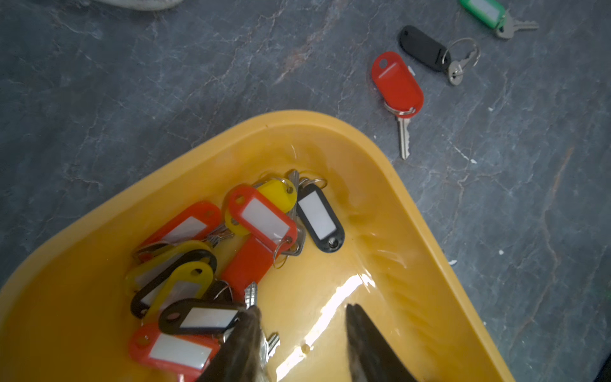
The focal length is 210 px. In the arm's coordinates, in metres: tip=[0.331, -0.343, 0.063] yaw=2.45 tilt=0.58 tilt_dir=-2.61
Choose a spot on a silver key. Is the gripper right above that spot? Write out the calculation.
Silver key: pixel (512, 25)
Going straight down, the gripper lands at: (287, 277)
Gap right in the image ≈ 0.207 m
Gap up in the image ≈ 0.201 m
Image right, in the arm's axes = (cos(yaw), sin(yaw)) = (cos(2.45), sin(2.45)) = (-0.770, 0.638)
Image up, in the arm's axes = (-sin(yaw), cos(yaw)) = (-0.638, -0.770)
Move = gap right × image right + gap up × image up = 0.207 × (-0.770, 0.638) + 0.201 × (-0.638, -0.770) = (-0.288, -0.023) m
Goal = tip + move = (0.331, -0.343) + (-0.288, -0.023) = (0.043, -0.366) m
Length of the move = √((-0.288)² + (-0.023)²) = 0.289 m
Lined up (within 0.02 m)? 0.289 ≥ 0.02, so no
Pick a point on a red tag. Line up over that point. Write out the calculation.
Red tag: pixel (399, 89)
Going straight down, the gripper lands at: (287, 277)
Gap right in the image ≈ 0.082 m
Gap up in the image ≈ 0.126 m
Image right, in the arm's axes = (cos(yaw), sin(yaw)) = (cos(2.45), sin(2.45)) = (-0.770, 0.638)
Image up, in the arm's axes = (-sin(yaw), cos(yaw)) = (-0.638, -0.770)
Move = gap right × image right + gap up × image up = 0.082 × (-0.770, 0.638) + 0.126 × (-0.638, -0.770) = (-0.144, -0.045) m
Goal = tip + move = (0.331, -0.343) + (-0.144, -0.045) = (0.187, -0.388) m
Length of the move = √((-0.144)² + (-0.045)²) = 0.151 m
Lined up to begin with (within 0.02 m)? 0.151 ≥ 0.02, so no
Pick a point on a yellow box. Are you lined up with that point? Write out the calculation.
Yellow box: pixel (68, 322)
Going straight down, the gripper lands at: (287, 277)
Gap right in the image ≈ -0.096 m
Gap up in the image ≈ 0.000 m
Image right, in the arm's axes = (cos(yaw), sin(yaw)) = (cos(2.45), sin(2.45)) = (-0.770, 0.638)
Image up, in the arm's axes = (-sin(yaw), cos(yaw)) = (-0.638, -0.770)
Move = gap right × image right + gap up × image up = -0.096 × (-0.770, 0.638) + 0.000 × (-0.638, -0.770) = (0.074, -0.061) m
Goal = tip + move = (0.331, -0.343) + (0.074, -0.061) = (0.405, -0.404) m
Length of the move = √(0.074² + (-0.061)²) = 0.096 m
Lined up (within 0.02 m)? 0.096 ≥ 0.02, so no
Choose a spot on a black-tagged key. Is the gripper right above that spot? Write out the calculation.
Black-tagged key: pixel (418, 45)
Going straight down, the gripper lands at: (287, 277)
Gap right in the image ≈ 0.107 m
Gap up in the image ≈ 0.168 m
Image right, in the arm's axes = (cos(yaw), sin(yaw)) = (cos(2.45), sin(2.45)) = (-0.770, 0.638)
Image up, in the arm's axes = (-sin(yaw), cos(yaw)) = (-0.638, -0.770)
Move = gap right × image right + gap up × image up = 0.107 × (-0.770, 0.638) + 0.168 × (-0.638, -0.770) = (-0.190, -0.061) m
Goal = tip + move = (0.331, -0.343) + (-0.190, -0.061) = (0.141, -0.404) m
Length of the move = √((-0.190)² + (-0.061)²) = 0.200 m
Lined up (within 0.02 m)? 0.200 ≥ 0.02, so no
